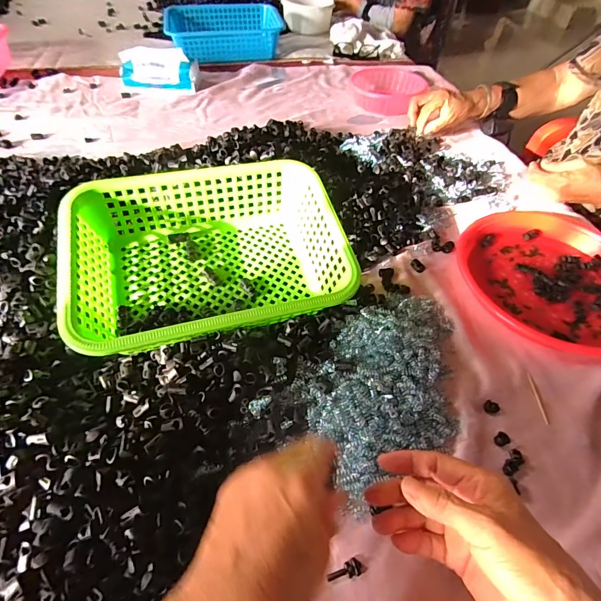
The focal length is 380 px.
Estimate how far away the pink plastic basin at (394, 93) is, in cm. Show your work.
Opposite edges: (352, 89), (429, 85)
Real span ≈ 18.4 cm
Span in the image = √((429 - 352)² + (89 - 85)²) = 77 px
Depth = focal length × real span / span in the image = 380 × 18.4 / 77 = 90.8 cm
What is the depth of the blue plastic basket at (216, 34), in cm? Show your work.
Opposite edges: (163, 31), (285, 27)
Real span ≈ 33.0 cm
Span in the image = √((285 - 163)² + (31 - 27)²) = 122 px
Depth = focal length × real span / span in the image = 380 × 33.0 / 122 = 102.8 cm
